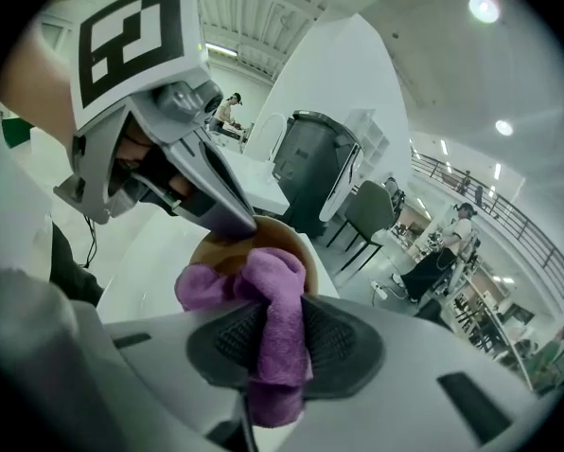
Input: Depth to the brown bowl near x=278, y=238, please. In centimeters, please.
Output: 13.0
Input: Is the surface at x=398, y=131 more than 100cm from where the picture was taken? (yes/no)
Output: yes
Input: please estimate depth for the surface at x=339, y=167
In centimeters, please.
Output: 100.0
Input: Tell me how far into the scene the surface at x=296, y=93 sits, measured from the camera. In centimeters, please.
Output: 109.0
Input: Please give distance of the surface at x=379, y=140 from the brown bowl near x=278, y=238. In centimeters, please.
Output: 294.7
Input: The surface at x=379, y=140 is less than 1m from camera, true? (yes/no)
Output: no
